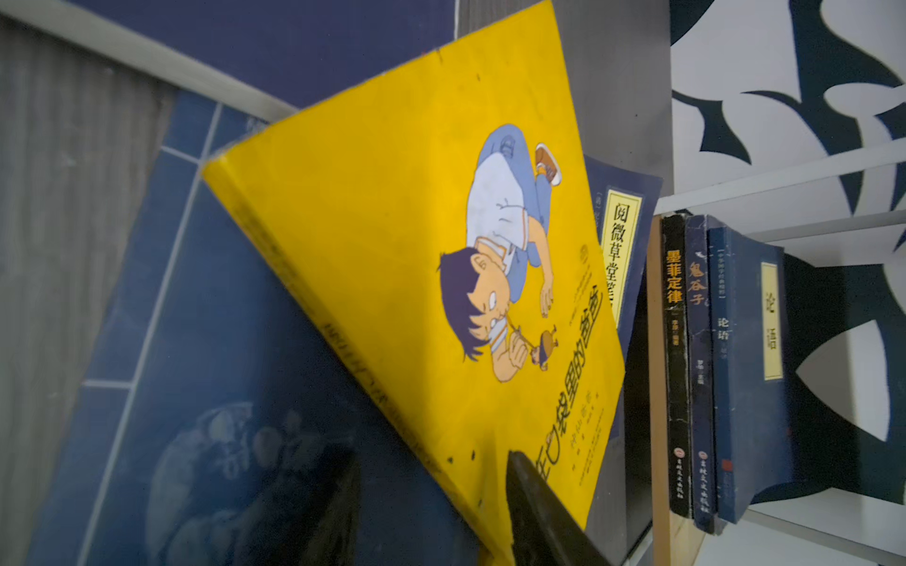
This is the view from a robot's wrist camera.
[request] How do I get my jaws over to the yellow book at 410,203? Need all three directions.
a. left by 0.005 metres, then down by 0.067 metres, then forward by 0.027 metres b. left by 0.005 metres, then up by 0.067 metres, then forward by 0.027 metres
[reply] b
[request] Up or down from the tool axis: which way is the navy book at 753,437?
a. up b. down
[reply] b
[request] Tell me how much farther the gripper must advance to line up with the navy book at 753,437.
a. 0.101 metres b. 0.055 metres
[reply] a
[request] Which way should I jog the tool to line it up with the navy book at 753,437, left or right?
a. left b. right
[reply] b
